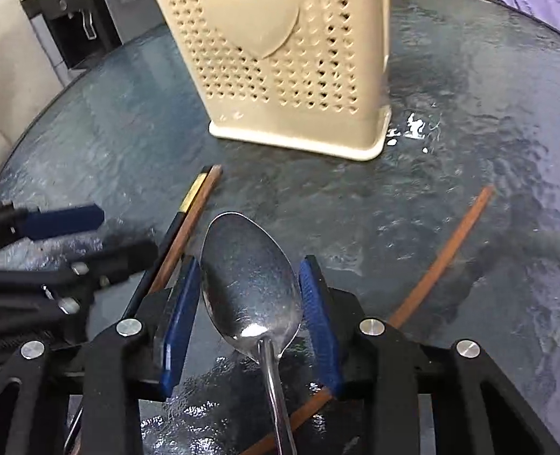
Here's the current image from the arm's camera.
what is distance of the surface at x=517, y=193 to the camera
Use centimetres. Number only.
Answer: 17.1
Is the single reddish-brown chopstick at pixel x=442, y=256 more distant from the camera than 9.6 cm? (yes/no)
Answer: Yes.
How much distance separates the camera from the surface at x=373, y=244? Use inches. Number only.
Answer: 6.8
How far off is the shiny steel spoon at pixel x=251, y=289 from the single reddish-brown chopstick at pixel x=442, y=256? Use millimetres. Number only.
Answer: 103
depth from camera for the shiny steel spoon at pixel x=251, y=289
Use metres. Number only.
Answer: 0.119
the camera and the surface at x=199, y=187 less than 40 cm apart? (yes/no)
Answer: Yes.
